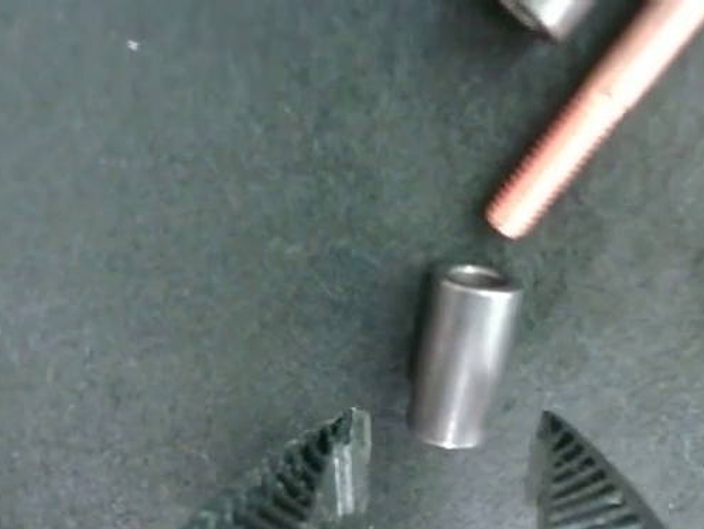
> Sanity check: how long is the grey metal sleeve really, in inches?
about 1.5in
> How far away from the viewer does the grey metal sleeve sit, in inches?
about 4.9in
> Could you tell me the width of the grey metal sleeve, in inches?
about 0.7in
